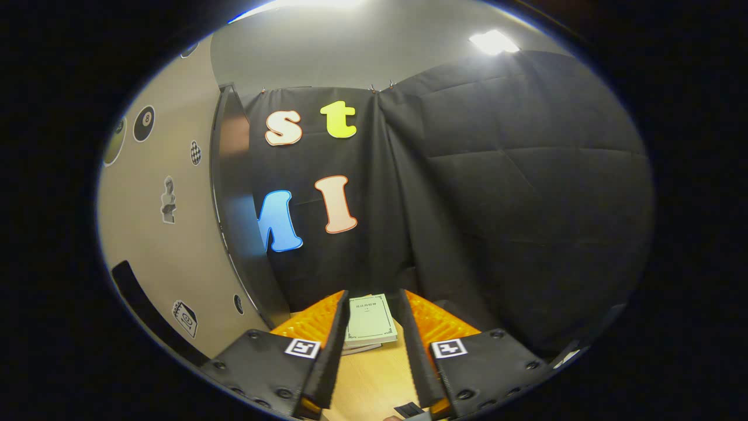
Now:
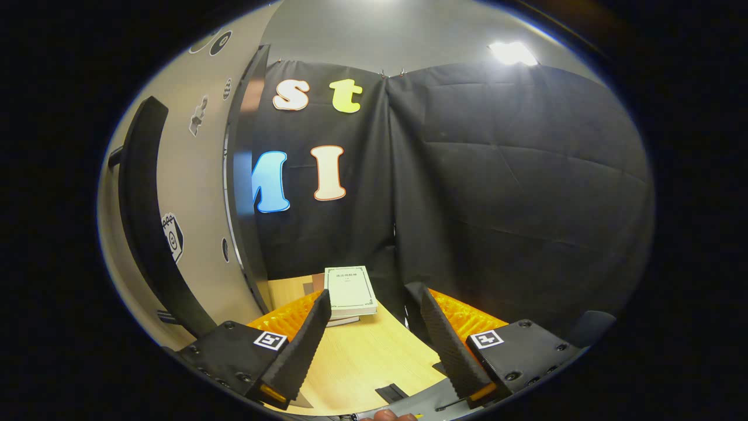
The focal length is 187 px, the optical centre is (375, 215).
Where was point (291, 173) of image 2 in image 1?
[299, 210]
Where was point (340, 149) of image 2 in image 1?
[344, 179]
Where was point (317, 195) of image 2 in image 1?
[328, 229]
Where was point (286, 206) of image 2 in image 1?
[299, 243]
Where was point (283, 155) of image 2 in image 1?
[287, 194]
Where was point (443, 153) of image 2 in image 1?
[449, 167]
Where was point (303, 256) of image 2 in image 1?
[323, 289]
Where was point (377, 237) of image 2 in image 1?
[396, 261]
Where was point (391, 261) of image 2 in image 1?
[413, 282]
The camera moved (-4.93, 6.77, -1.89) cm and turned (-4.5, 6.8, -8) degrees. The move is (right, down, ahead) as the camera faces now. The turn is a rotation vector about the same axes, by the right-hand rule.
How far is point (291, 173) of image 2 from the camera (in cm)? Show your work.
Same point in image 1: (299, 210)
Lens distortion: too large to triangulate
Estimated depth ≈ 77.0 cm
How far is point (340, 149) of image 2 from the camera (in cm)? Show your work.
Same point in image 1: (344, 179)
Lens distortion: too large to triangulate
Estimated depth ≈ 89.4 cm
